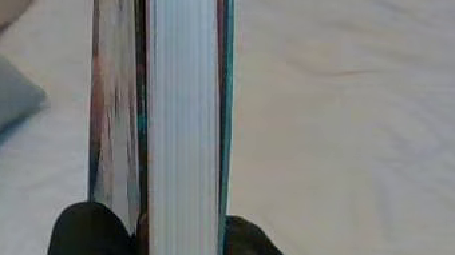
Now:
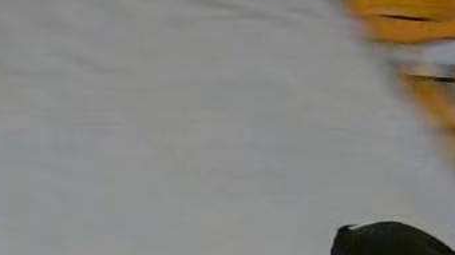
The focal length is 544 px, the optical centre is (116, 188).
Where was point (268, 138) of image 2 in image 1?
out of view
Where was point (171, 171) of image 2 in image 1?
out of view
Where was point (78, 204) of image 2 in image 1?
out of view
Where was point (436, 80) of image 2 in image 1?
out of view
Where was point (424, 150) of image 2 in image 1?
out of view
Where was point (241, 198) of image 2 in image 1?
out of view
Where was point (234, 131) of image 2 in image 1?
out of view
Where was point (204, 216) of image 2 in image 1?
out of view
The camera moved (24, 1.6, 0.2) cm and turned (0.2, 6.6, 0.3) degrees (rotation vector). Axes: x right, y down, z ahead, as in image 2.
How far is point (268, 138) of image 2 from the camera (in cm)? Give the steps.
Match in image 1: out of view, so can't triangulate
Depth ≈ 40.0 cm
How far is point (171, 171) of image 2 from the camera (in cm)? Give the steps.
Match in image 1: out of view, so can't triangulate
Depth ≈ 38.0 cm
